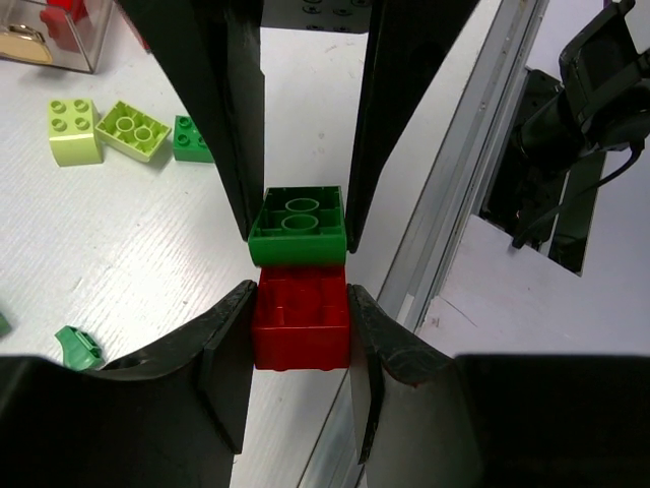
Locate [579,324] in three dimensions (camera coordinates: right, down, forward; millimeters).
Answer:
(244, 72, 368)

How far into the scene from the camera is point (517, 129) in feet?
1.348

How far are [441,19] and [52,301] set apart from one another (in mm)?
308

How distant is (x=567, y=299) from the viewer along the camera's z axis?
1.222ft

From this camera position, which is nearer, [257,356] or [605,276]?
[257,356]

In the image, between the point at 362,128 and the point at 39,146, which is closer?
the point at 362,128

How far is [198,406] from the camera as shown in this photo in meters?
0.078

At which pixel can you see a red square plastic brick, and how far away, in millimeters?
(301, 323), 128 millimeters

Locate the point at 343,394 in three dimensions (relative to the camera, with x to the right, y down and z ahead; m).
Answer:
(0.021, 0.114, 0.309)

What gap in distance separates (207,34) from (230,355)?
0.078 metres

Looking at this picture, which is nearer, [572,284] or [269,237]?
[269,237]

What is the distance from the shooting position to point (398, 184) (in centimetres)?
37.2

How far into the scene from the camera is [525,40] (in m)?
0.469

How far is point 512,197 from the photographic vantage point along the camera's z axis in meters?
0.388

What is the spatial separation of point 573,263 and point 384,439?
0.399 m

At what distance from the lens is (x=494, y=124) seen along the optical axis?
421 mm

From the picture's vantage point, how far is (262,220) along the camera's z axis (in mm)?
149

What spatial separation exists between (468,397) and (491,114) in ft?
1.494
